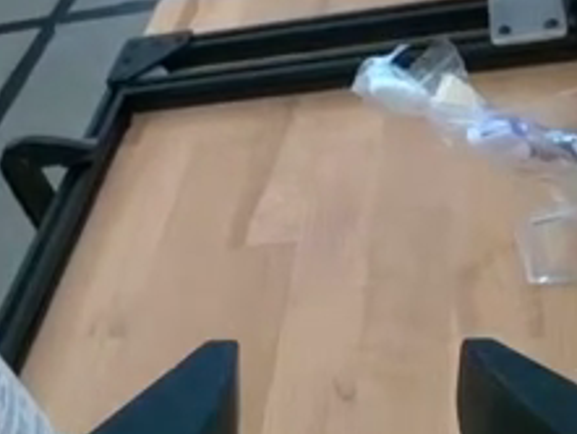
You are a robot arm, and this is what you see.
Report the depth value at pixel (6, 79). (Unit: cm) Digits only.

257.8

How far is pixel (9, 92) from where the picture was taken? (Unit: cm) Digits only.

251.9

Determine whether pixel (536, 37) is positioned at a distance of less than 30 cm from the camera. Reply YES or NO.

NO

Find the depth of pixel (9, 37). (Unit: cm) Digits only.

278.2

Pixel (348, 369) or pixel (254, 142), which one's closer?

pixel (348, 369)

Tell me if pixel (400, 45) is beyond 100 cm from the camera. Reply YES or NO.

NO

